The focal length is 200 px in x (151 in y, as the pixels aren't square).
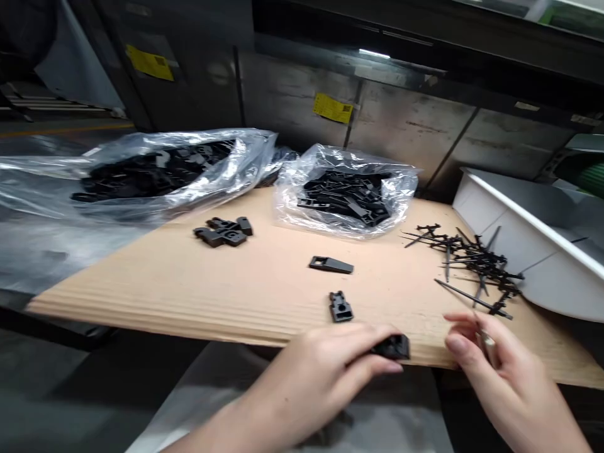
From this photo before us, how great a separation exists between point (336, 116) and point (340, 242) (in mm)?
395

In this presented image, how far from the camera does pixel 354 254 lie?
0.28m

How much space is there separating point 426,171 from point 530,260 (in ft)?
1.32

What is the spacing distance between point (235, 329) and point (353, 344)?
11.5 cm

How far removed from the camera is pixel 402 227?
339mm

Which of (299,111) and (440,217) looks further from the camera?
(299,111)

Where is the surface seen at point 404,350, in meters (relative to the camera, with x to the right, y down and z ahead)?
(0.079, 0.129, 0.140)

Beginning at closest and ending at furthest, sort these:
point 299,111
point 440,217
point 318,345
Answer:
1. point 318,345
2. point 440,217
3. point 299,111

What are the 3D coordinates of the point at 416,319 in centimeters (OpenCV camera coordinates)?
(12.3, 13.7, 19.5)

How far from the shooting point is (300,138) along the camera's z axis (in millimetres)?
573

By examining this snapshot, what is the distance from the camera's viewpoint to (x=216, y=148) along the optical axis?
15.99 inches

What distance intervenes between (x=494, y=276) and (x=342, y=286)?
23.4 cm

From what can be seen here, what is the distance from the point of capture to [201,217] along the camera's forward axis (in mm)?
331

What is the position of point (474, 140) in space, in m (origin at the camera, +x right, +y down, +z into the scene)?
(0.407, -0.280, 0.387)

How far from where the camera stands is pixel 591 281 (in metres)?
0.13

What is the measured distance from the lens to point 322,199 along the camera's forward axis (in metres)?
0.33

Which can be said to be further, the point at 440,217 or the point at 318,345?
the point at 440,217

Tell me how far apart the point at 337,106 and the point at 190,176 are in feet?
1.15

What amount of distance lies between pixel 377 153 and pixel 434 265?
50.2 centimetres

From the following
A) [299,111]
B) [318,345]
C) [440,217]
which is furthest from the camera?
[299,111]

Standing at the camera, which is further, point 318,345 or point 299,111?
point 299,111

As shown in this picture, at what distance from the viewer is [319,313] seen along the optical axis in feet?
0.68

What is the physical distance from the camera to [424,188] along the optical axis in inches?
20.61
